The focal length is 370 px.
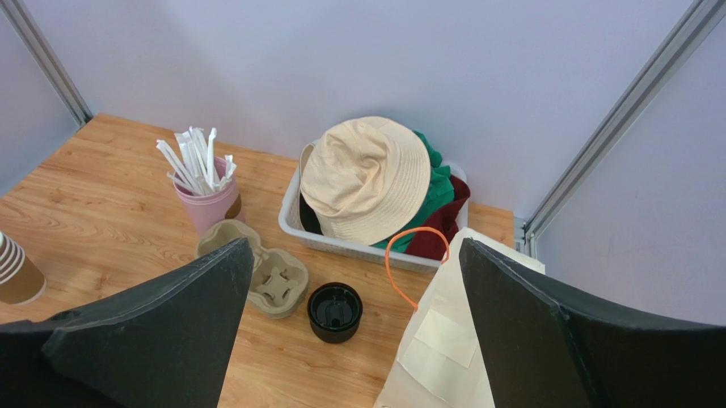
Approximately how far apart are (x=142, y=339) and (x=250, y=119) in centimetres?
84.0

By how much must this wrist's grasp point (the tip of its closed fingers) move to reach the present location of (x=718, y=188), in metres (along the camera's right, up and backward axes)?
(0.416, 0.033, -0.268)

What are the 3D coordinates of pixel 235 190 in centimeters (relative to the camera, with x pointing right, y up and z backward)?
(-23.2, 2.2, -68.7)

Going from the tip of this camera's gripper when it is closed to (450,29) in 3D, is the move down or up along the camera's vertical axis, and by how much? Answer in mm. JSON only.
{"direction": "up", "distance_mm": 301}

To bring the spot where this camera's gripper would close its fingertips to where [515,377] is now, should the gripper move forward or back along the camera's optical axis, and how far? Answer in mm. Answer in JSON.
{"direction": "back", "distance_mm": 51}

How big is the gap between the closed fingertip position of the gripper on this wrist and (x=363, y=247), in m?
0.513

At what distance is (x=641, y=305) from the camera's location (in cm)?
49.0

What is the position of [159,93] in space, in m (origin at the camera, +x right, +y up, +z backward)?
(-0.475, 0.261, -0.865)

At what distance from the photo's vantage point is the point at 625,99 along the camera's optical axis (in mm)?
599

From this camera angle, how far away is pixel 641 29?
53.0cm

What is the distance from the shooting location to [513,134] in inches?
28.09

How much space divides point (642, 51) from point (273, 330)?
2.465ft

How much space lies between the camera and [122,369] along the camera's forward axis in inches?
2.65

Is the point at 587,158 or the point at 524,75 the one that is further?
the point at 587,158

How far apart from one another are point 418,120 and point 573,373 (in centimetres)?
70.7

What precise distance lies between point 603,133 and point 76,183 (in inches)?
43.12

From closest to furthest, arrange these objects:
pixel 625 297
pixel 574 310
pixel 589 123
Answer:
pixel 574 310
pixel 625 297
pixel 589 123

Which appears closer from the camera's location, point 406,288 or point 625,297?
point 625,297

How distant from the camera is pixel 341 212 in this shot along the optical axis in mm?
655

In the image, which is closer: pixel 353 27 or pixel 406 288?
pixel 353 27

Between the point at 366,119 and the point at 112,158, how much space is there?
637 mm

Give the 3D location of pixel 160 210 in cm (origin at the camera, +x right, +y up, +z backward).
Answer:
(-43.4, -1.7, -79.7)

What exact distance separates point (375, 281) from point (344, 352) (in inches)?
5.90

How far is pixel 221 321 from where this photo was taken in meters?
0.114

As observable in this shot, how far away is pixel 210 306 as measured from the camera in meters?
0.107

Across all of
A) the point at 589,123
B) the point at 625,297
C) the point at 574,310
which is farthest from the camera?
the point at 589,123

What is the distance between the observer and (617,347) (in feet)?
0.193
